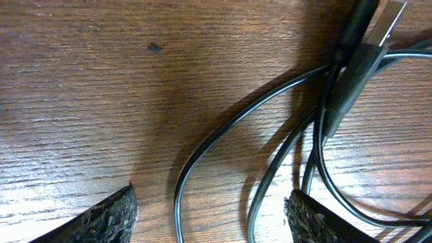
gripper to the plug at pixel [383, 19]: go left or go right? In the photo, the plug at pixel [383, 19] is found to the right of the gripper.
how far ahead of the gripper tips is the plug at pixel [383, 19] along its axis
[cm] The approach depth from the fingertips to the plug at pixel [383, 19] is about 0.7 centimeters.
